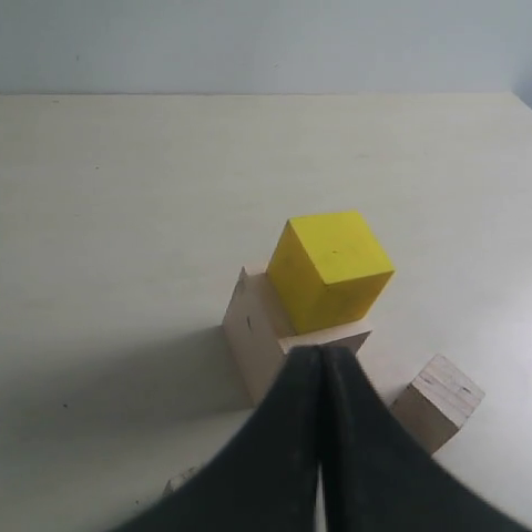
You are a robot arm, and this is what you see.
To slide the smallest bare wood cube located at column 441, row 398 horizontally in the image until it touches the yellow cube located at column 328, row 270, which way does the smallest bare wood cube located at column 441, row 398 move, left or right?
Left.
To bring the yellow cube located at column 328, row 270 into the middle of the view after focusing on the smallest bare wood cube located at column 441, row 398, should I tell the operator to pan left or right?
Left.
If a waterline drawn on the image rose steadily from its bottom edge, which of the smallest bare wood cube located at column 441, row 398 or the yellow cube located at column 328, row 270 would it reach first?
The smallest bare wood cube.
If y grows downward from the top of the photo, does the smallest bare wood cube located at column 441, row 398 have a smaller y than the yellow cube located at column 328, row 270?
No.
